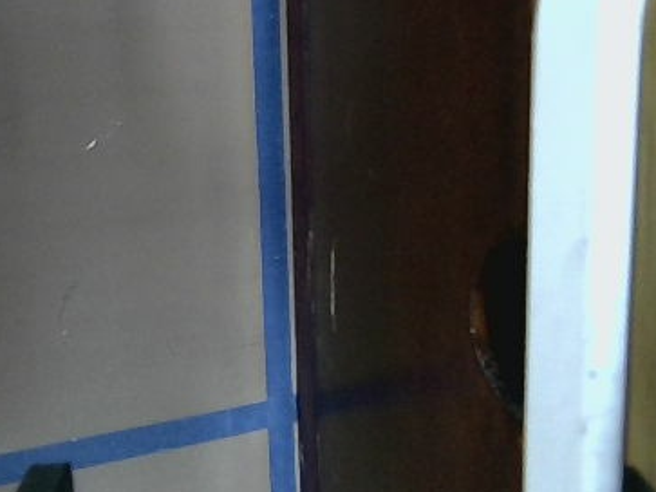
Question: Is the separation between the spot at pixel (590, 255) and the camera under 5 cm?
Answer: No.

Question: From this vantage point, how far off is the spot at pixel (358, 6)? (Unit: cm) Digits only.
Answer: 23.8

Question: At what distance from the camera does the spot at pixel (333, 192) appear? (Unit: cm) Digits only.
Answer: 26.0

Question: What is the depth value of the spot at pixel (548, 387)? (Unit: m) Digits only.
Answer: 0.130

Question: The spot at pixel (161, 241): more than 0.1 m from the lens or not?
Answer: Yes.

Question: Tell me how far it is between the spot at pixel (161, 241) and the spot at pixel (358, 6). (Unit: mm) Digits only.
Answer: 94

